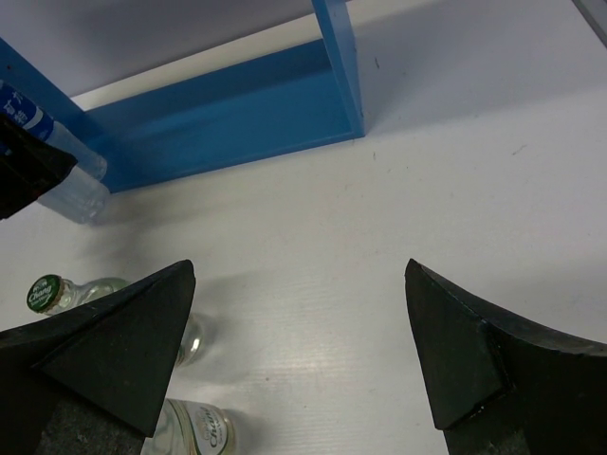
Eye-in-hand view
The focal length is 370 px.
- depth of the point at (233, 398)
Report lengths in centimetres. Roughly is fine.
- 35 centimetres.
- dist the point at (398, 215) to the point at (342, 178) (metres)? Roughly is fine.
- 0.08 metres.
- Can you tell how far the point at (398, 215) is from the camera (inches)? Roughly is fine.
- 15 inches.
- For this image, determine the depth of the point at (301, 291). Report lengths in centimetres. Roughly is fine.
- 38 centimetres.
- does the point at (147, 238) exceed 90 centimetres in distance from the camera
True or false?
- False.
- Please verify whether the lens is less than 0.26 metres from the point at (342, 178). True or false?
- False.
